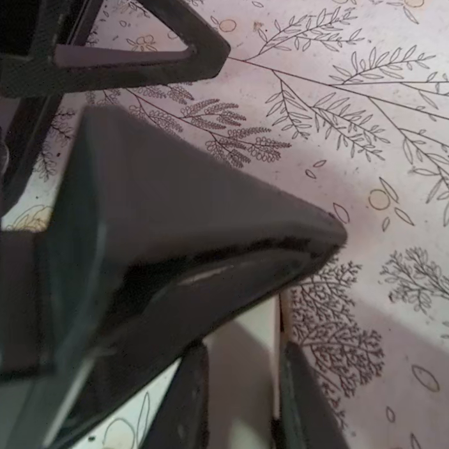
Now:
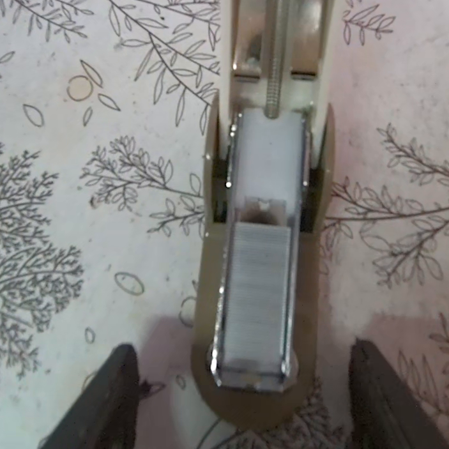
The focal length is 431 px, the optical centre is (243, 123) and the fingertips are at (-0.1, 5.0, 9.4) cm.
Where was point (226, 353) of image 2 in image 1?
out of view
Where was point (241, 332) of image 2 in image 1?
out of view
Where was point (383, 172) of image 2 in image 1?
out of view
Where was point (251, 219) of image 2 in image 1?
out of view
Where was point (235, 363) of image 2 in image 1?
out of view
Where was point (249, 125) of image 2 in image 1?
out of view
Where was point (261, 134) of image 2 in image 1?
out of view
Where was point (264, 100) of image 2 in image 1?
out of view
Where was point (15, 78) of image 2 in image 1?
[326, 181]
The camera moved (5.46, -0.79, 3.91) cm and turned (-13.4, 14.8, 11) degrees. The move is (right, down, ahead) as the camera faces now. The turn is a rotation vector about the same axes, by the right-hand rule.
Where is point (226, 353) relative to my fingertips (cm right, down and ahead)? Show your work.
Match in image 1: out of view, so can't triangulate
Estimated depth ≈ 8.6 cm
Right of the camera ≈ -0.3 cm
Down from the camera ≈ 4.3 cm
Offset = (right, down, depth) - fingertips = (-0.3, 4.3, 8.6) - (-0.1, 5.0, 9.4) = (-0.2, -0.7, -0.8) cm
Is that point where the fingertips would close? maybe
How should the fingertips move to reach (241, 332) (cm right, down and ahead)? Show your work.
Match in image 1: out of view, so can't triangulate
Estimated depth ≈ 8.7 cm
Right of the camera ≈ -0.1 cm
Down from the camera ≈ 3.9 cm
Offset = (right, down, depth) - fingertips = (-0.1, 3.9, 8.7) - (-0.1, 5.0, 9.4) = (0.0, -1.1, -0.7) cm
Is that point where the fingertips would close? maybe
